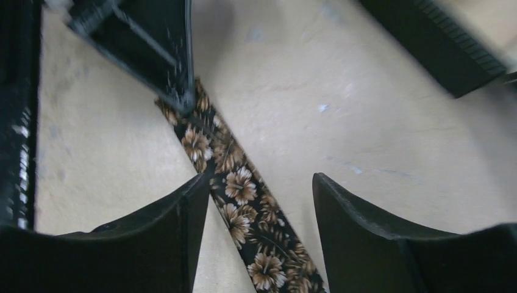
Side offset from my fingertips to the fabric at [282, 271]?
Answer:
That's 1.4 cm right.
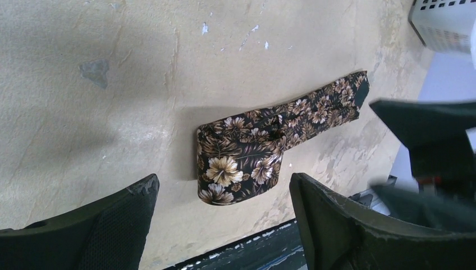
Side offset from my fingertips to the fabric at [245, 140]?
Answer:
That's 1.1 cm right.
